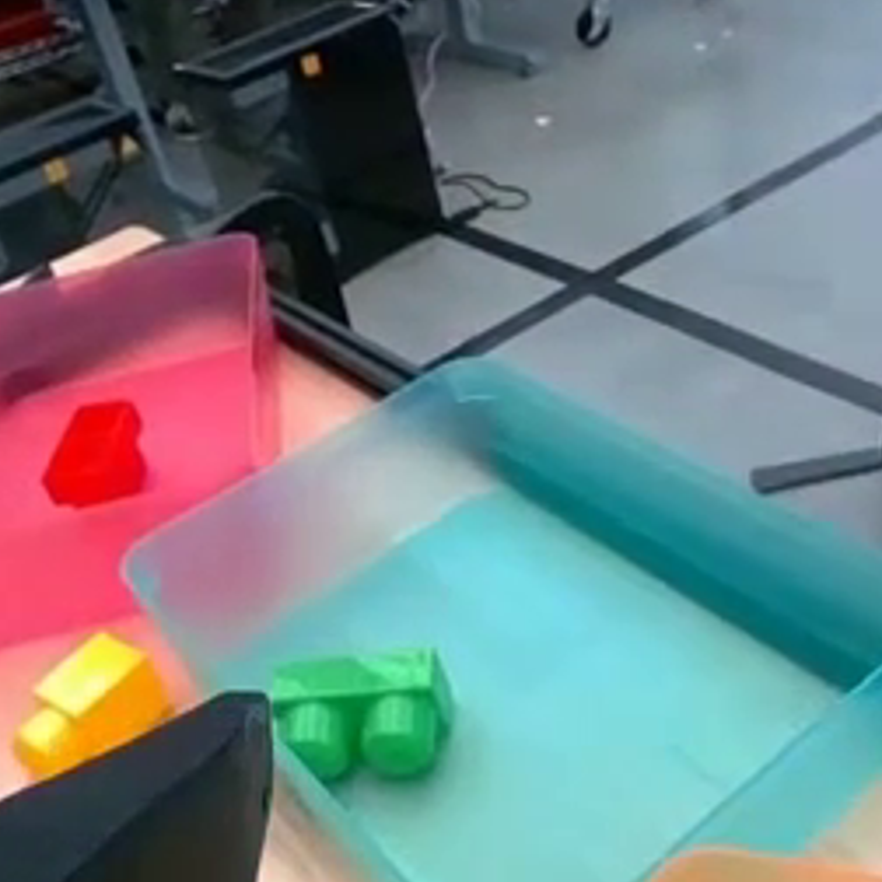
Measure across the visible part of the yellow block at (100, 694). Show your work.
Real span ≈ 5.6 cm
Edge pixels: (16, 736), (151, 669)
Span in the image = √((151 − 16)² + (736 − 669)²) = 151 px
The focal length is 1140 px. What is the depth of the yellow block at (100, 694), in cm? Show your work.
Depth = focal length × real span / span in the image = 1140 × 5.6 / 151 = 42.3 cm
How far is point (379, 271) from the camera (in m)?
2.678
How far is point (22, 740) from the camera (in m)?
0.434
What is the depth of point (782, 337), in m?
2.142
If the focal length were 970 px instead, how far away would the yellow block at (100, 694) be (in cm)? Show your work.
Depth = focal length × real span / span in the image = 970 × 5.6 / 151 = 36.0 cm
